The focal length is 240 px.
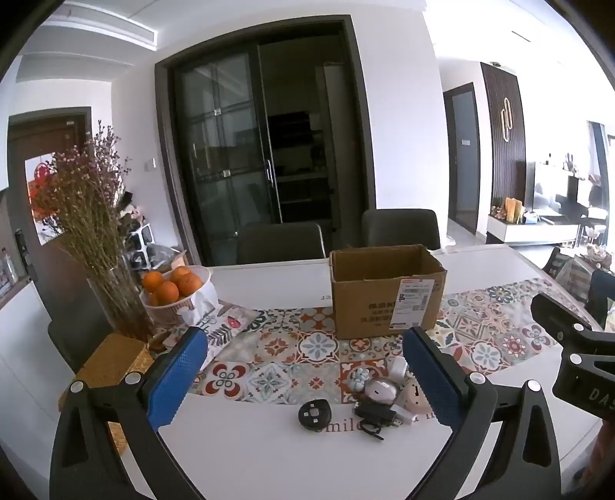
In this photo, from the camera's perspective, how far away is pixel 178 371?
7.8cm

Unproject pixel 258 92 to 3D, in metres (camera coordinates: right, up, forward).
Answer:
(-0.336, 1.238, 1.383)

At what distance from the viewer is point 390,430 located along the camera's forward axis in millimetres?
290

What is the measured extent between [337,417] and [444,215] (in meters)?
1.746

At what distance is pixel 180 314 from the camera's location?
1.556 feet

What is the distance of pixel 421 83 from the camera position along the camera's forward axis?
1.164 m

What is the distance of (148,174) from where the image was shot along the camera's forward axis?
5.169 ft

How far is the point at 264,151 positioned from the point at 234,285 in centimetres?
120.7

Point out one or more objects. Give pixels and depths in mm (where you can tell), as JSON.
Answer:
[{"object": "white charger", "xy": [400, 367], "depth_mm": 356}, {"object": "white table", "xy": [269, 454], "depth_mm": 279}, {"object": "black adapter", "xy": [375, 414], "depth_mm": 303}, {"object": "open cardboard box", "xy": [384, 292], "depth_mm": 429}, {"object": "pink round gadget", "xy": [413, 396], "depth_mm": 305}, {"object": "woven box", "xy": [112, 362]}]

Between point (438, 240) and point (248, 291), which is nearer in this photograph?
point (248, 291)

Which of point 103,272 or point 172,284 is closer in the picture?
point 103,272

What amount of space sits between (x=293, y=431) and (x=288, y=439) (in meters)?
0.018

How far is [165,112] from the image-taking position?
4.488 ft

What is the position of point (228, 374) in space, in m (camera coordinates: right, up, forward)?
(-0.161, -0.239, 0.440)

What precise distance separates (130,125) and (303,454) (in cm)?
235.7

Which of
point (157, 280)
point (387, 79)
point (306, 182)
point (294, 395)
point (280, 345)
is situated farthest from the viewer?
point (306, 182)

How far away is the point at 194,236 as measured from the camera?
1.912 m

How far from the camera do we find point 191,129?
4.966 ft
